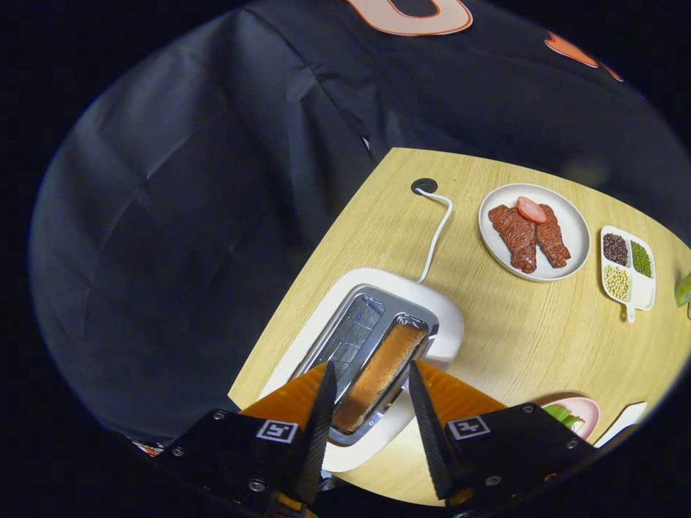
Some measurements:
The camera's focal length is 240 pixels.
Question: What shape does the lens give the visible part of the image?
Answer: Rounded, with dark corners

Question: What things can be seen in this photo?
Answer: There is a toaster with bread, a plate of meat, a divided dish of beans, a pink dish with food, a wooden table, a dark cloth and a two-fingered gripper.

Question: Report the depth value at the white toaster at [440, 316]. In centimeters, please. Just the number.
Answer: 15.8

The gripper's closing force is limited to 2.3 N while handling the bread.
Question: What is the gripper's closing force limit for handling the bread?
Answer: The closing force limit is 2.3 N.

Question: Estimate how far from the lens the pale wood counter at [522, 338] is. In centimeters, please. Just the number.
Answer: 24.2

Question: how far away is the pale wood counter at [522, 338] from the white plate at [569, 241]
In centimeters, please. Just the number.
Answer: 21.1

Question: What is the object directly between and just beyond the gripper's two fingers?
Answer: It is a toaster with a slice of bread in one slot.

